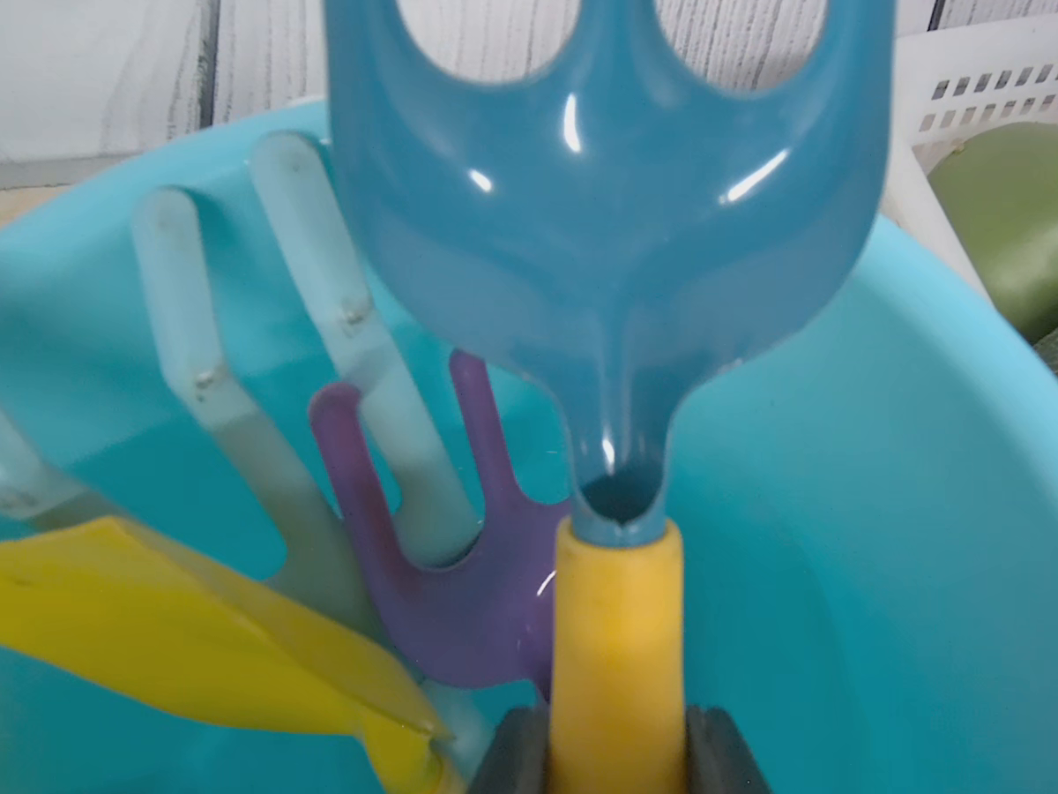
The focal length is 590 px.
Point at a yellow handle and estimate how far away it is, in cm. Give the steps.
Location: (616, 696)
Edge pixels: (551, 702), (684, 702)
Size in pixels = 684 - 551 = 133 px
Real size ≈ 1.8 cm
Distance from the camera = focal length × real size / size in pixels = 590 × 1.8 / 133 = 8.0 cm
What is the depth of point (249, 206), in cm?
10.7
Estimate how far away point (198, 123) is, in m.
0.34
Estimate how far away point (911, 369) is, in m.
0.10
